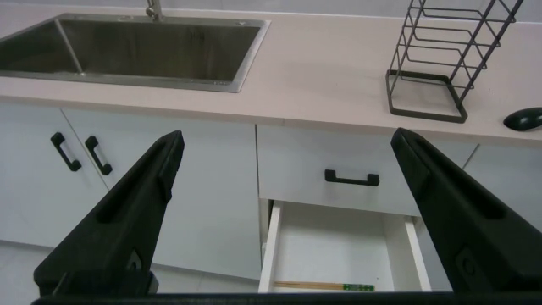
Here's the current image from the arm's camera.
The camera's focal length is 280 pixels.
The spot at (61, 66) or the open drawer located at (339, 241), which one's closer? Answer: The open drawer located at (339, 241)
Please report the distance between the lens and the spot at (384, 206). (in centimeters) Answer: About 60.1 centimeters
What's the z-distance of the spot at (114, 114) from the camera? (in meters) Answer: About 0.528 meters
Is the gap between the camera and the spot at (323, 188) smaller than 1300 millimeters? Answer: Yes
